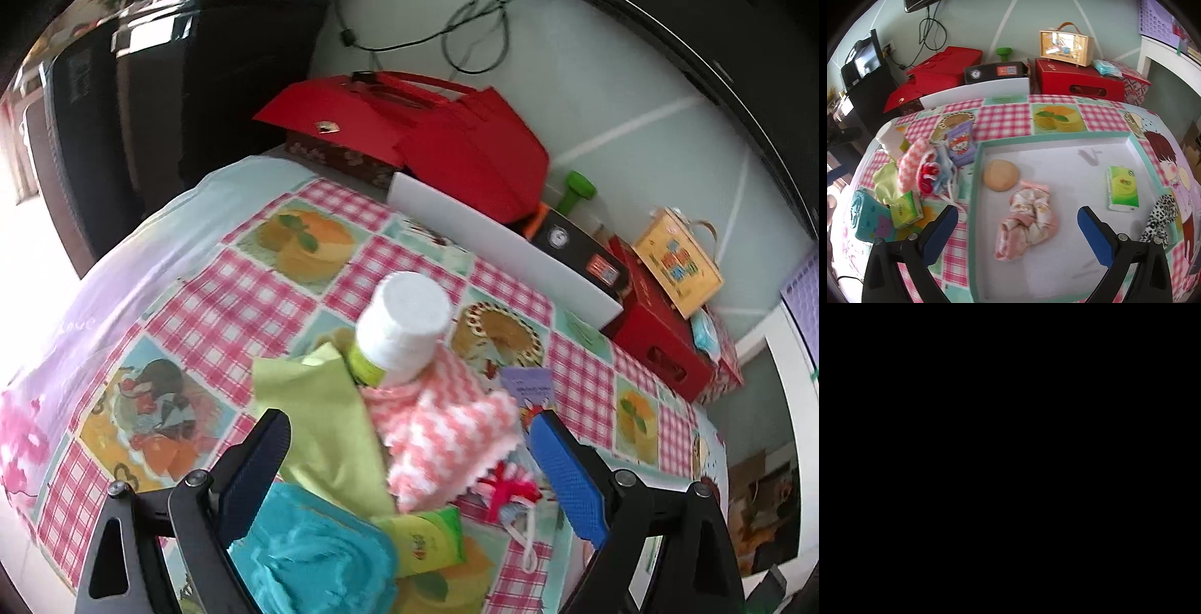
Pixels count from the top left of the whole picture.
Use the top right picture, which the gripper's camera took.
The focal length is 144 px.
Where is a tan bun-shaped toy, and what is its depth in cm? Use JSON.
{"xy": [1001, 175], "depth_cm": 19.6}
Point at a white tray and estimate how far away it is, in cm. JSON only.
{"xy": [976, 187], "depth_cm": 19.1}
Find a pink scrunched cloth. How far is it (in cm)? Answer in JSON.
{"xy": [1028, 219], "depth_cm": 15.0}
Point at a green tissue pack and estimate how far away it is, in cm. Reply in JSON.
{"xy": [1123, 189], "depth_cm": 15.5}
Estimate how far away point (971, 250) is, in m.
0.136
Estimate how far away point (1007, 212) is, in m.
0.182
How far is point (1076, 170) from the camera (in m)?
0.209
